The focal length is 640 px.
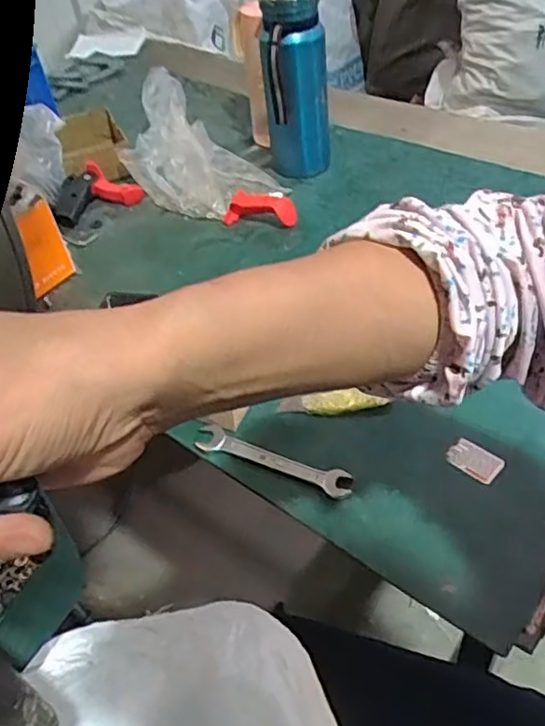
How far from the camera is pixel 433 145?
90.0 cm

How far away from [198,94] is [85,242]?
30.4cm

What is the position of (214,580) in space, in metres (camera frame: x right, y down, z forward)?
(-0.112, 0.421, 1.229)

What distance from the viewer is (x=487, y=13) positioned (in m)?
1.299

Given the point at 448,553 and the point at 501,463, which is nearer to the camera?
the point at 448,553

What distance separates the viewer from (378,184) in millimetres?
799

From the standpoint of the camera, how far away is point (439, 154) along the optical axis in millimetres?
886

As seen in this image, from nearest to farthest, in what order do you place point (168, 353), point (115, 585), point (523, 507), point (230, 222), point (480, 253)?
1. point (168, 353)
2. point (480, 253)
3. point (523, 507)
4. point (230, 222)
5. point (115, 585)

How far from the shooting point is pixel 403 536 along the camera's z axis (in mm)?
479

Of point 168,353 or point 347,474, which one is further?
point 347,474

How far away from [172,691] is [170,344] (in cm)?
38.6

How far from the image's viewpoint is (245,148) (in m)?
0.874

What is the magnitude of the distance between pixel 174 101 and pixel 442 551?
57.9 cm

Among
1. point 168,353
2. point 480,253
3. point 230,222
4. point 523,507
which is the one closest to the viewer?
point 168,353

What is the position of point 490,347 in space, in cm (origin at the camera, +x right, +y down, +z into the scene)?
(9.5, -0.7, 27.7)

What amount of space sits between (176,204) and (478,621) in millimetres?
550

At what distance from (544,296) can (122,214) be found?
1.906ft

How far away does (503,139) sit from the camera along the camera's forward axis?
2.963 feet

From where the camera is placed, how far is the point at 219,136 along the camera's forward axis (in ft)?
2.819

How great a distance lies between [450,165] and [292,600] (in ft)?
2.790

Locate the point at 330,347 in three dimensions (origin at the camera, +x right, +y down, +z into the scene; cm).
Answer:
(2.3, -0.6, 24.9)

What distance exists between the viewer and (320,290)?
0.240 metres

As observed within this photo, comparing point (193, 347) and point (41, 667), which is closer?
point (193, 347)
